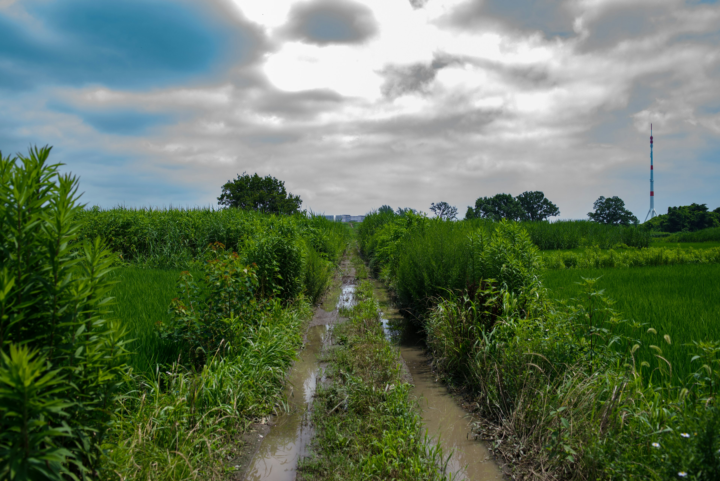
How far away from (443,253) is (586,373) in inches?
140

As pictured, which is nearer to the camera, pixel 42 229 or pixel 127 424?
pixel 42 229

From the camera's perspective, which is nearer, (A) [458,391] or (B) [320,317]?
(A) [458,391]

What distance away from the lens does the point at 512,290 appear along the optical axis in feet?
17.1

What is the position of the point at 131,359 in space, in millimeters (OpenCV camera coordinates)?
(-2266, 1176, 3760)

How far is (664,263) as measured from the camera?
1302 cm

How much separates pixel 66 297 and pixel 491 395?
374 centimetres

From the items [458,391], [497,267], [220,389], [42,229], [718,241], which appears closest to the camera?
[42,229]

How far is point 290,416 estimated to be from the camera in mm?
4023

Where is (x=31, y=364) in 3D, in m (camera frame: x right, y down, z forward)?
(-1.31, 0.50, 1.51)

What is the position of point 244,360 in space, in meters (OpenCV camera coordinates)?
(-1.32, 1.38, 4.35)

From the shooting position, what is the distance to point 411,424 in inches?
138

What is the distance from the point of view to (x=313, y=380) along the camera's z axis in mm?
4961

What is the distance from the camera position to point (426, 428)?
136 inches

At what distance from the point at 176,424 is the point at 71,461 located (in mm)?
1139

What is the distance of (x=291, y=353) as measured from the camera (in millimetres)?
5102

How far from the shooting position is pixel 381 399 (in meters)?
4.05

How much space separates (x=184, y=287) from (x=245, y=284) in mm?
704

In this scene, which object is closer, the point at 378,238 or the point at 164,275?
the point at 164,275

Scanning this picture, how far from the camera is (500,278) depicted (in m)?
5.34

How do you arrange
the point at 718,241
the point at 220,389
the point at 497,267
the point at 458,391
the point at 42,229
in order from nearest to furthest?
the point at 42,229, the point at 220,389, the point at 458,391, the point at 497,267, the point at 718,241

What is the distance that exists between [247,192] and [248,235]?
33.9 metres

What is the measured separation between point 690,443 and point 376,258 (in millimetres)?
11936
